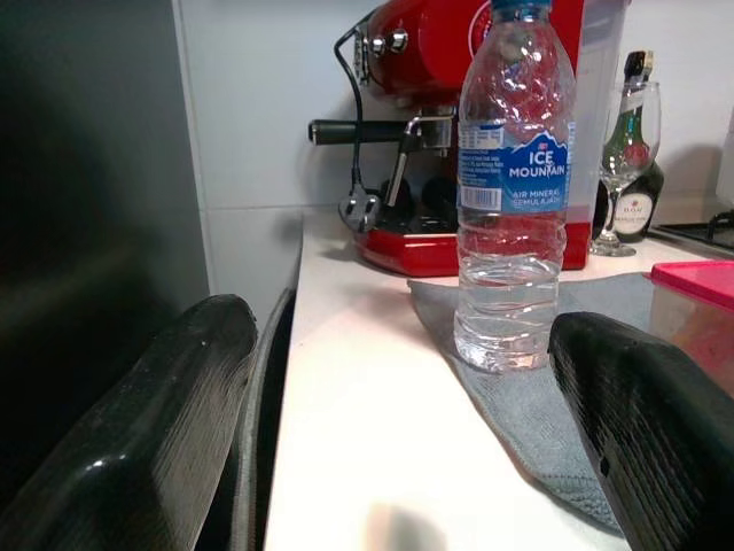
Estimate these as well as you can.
- Is the separation between the spot at <499, 173> and the camera under 0.18 metres?
(A) No
(B) Yes
- A
- Where along the depth axis is the spot at <559, 114>, counting from the camera?
(A) 0.234 metres
(B) 0.124 metres
- A
- How far apart are the spot at <262, 243> and the spot at <215, 371> in real space, point to point?
(A) 0.136 metres
(B) 0.621 metres
(C) 1.327 metres
(D) 0.290 metres
- B
